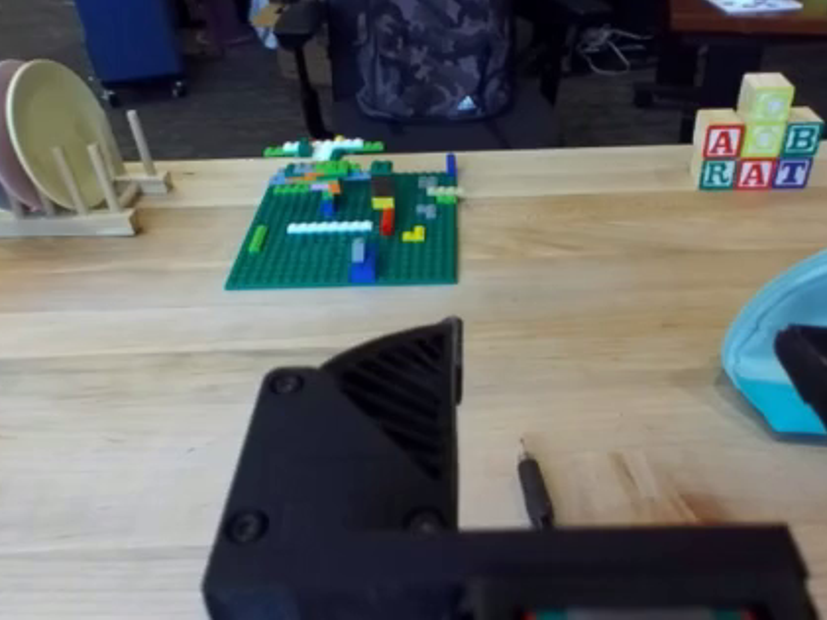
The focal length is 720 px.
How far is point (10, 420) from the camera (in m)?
0.401
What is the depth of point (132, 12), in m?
2.895
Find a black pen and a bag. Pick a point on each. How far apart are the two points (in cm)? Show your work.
Black pen: at (537, 495), depth ≈ 34.1 cm
Bag: at (437, 38), depth ≈ 165.9 cm
Gap in the image plane ≈ 66.2 cm
Depth gap = 165.9 − 34.1 = 131.8 cm
Total distance = √(gap in the image plane² + depth gap²) = √(66.2² + 131.8²) = 147.5 cm
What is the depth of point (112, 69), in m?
3.021
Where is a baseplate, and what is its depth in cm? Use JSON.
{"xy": [301, 259], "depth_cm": 51.8}
